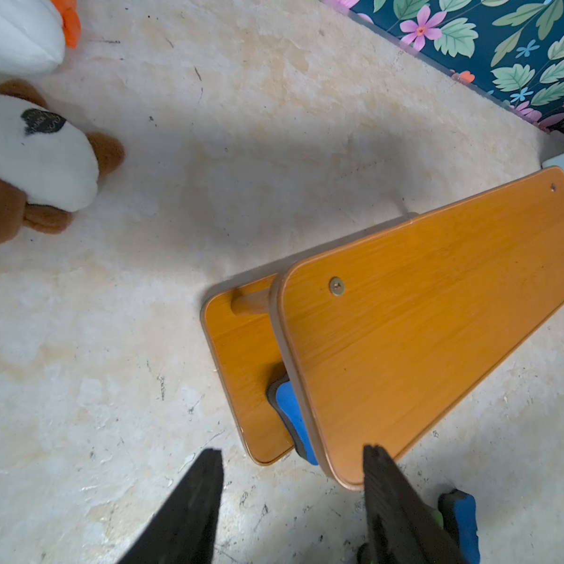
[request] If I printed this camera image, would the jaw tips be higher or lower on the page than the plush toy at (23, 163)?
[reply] Lower.
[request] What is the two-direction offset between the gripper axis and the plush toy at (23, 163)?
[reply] Left: 15.8 centimetres, up: 6.4 centimetres.
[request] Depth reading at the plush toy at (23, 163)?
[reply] 18.1 centimetres.
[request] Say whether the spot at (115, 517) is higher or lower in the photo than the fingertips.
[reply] Lower.
